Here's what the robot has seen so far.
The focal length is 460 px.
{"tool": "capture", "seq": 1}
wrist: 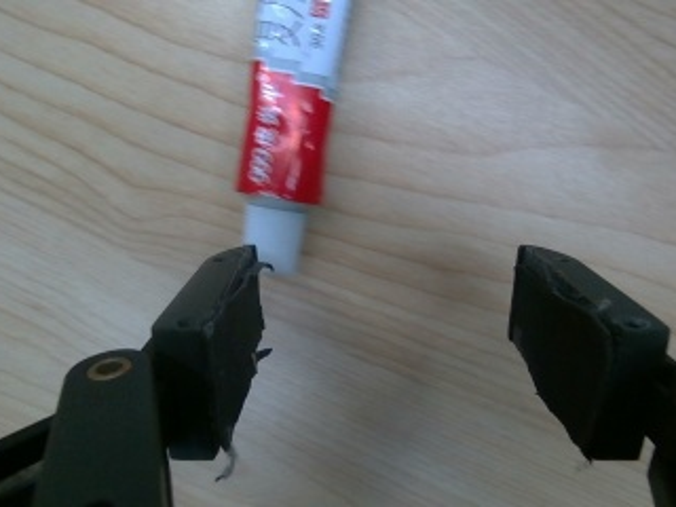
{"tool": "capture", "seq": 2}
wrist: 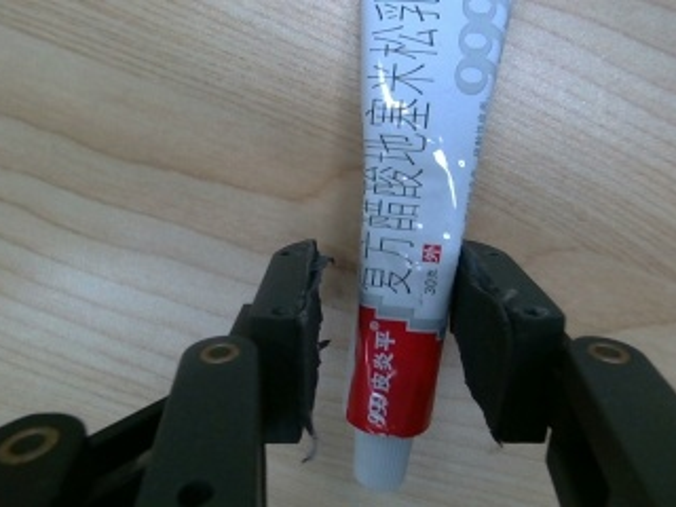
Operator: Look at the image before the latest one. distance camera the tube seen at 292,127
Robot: 102 millimetres
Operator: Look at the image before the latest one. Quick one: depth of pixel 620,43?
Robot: 113 millimetres
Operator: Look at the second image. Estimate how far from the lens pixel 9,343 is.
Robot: 122 millimetres
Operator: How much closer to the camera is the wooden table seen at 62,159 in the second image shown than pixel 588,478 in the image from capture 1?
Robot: 29 millimetres
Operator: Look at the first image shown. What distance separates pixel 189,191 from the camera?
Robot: 125 millimetres
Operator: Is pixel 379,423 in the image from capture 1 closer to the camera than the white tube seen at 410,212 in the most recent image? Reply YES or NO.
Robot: NO
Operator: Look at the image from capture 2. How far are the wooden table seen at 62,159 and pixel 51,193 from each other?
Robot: 9 millimetres
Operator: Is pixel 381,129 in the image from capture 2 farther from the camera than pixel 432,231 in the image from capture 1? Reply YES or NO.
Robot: NO
